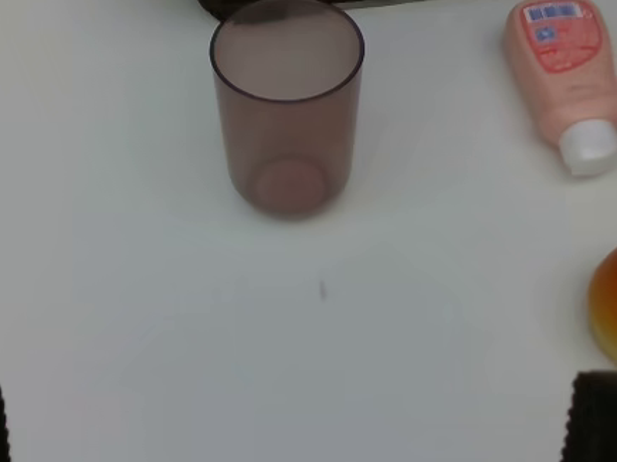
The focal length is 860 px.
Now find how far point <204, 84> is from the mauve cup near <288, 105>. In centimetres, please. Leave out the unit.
14.9
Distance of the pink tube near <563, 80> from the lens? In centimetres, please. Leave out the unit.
44.8
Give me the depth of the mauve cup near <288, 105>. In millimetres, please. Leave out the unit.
355
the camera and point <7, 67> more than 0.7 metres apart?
No.
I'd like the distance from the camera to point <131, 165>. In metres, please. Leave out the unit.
0.455
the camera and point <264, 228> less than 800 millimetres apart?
Yes.
